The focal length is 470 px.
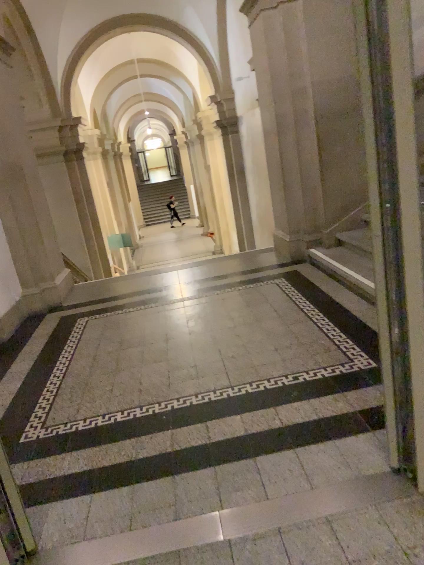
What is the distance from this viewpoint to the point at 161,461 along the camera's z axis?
240cm

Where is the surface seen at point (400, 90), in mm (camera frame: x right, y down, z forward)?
(609, -600, 1514)

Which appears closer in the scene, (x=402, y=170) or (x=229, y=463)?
(x=402, y=170)

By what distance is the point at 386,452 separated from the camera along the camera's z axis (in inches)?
81.9

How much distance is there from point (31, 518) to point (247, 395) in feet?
4.41

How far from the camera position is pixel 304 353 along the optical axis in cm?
331

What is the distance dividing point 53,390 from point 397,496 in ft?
7.87

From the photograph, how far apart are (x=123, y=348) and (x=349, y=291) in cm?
206

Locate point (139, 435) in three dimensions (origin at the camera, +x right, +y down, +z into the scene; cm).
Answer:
(-41, 90, 267)

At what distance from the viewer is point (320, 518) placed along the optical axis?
1.87 m

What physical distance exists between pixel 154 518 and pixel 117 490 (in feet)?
0.96

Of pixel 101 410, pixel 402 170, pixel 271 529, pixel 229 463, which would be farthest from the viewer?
pixel 101 410

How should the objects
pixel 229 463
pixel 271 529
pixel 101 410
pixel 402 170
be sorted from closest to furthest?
pixel 402 170, pixel 271 529, pixel 229 463, pixel 101 410

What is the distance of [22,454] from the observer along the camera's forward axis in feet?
8.68

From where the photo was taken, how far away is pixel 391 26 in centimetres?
154

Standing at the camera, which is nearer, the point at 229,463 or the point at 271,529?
the point at 271,529

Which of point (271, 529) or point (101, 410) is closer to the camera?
point (271, 529)

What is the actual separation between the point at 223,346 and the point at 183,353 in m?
0.31

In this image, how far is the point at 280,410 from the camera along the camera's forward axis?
2.67 metres

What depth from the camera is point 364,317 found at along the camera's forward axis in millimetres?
3672

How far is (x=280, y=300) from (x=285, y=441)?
7.16 ft

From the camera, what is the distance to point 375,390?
8.79ft

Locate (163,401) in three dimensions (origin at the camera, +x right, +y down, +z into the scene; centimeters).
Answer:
(-30, 80, 298)
